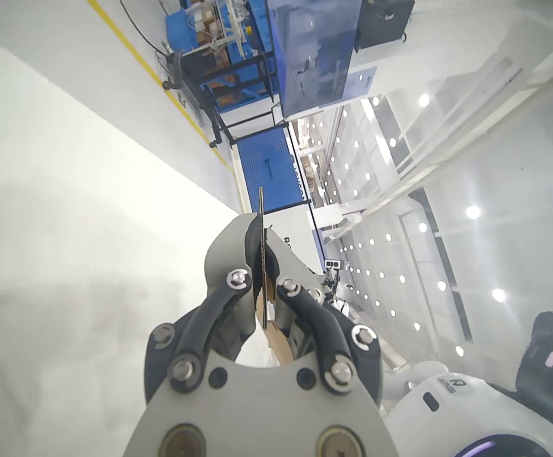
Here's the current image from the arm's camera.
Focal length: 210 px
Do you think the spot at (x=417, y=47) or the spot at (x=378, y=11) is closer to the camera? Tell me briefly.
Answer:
the spot at (x=378, y=11)
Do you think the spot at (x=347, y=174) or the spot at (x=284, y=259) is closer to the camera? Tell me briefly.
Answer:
the spot at (x=284, y=259)
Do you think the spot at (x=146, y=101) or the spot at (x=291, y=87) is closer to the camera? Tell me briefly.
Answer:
the spot at (x=146, y=101)
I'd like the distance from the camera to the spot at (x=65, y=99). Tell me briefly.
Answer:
The camera is 0.20 m from the spot at (x=65, y=99).
